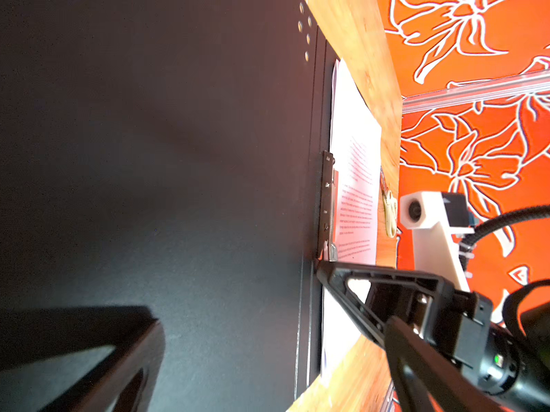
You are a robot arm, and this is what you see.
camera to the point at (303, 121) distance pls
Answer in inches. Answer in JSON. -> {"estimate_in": 7.4}
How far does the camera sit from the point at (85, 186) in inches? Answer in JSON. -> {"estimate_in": 2.9}
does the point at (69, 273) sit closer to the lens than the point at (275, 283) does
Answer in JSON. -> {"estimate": true}
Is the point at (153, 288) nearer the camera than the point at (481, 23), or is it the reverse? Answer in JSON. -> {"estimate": "point at (153, 288)"}
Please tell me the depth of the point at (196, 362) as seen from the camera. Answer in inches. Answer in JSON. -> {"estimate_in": 4.3}
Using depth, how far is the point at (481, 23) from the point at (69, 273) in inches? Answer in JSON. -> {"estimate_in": 30.0}
